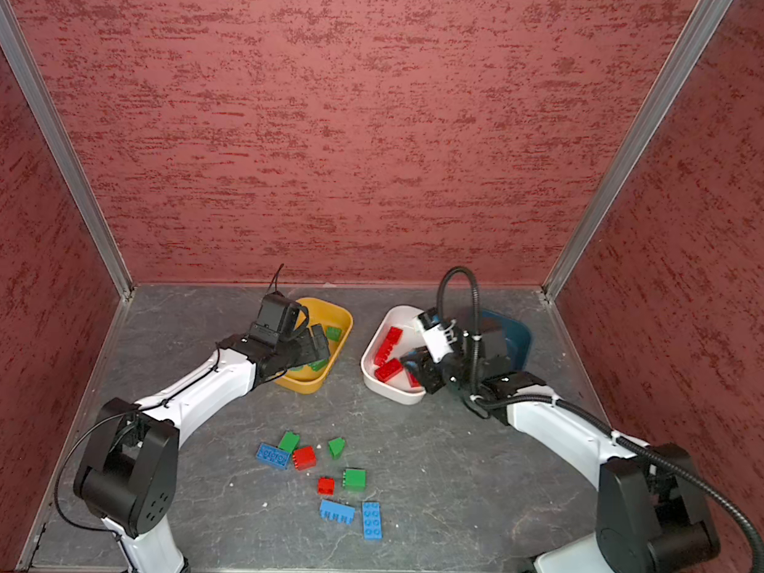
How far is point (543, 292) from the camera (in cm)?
126.2
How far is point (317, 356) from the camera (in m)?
0.840
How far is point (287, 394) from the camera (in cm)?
102.5
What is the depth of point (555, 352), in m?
1.108
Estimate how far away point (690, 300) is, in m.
0.808
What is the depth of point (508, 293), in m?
1.230
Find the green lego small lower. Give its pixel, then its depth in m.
(336, 447), 0.916 m
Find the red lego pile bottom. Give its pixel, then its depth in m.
(305, 458), 0.918 m
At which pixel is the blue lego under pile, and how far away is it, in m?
(277, 459), 0.910 m
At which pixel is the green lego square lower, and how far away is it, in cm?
(353, 479), 87.7 cm
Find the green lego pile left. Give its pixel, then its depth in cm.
(288, 440), 92.2 cm
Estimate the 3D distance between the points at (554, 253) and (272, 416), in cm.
84.7
